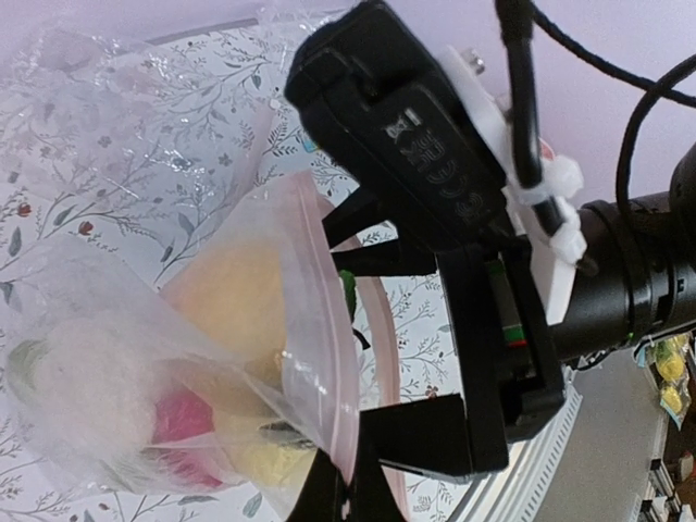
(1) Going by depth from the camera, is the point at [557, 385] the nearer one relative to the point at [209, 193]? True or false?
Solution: true
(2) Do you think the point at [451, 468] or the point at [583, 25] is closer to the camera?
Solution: the point at [451, 468]
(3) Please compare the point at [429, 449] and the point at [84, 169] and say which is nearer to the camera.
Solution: the point at [429, 449]
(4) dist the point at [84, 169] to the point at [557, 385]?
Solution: about 0.420 metres
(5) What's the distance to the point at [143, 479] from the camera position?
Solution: about 0.229 metres
